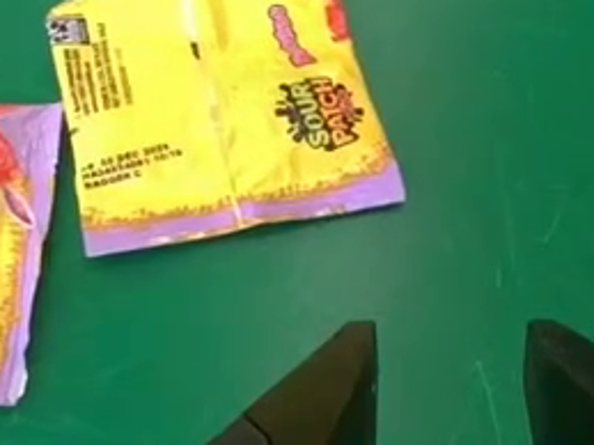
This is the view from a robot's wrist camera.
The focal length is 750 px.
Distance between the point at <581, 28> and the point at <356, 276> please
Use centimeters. approximately 12.1 centimetres
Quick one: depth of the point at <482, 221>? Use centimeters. approximately 20.4 centimetres
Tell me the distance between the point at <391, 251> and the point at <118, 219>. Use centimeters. approximately 7.0 centimetres
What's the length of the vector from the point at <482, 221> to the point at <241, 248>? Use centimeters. approximately 6.7 centimetres
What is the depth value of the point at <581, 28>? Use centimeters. approximately 24.0 centimetres
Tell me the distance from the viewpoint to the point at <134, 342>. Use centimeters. approximately 18.3 centimetres
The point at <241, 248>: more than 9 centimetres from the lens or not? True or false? true
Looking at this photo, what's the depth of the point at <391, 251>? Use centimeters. approximately 19.8 centimetres
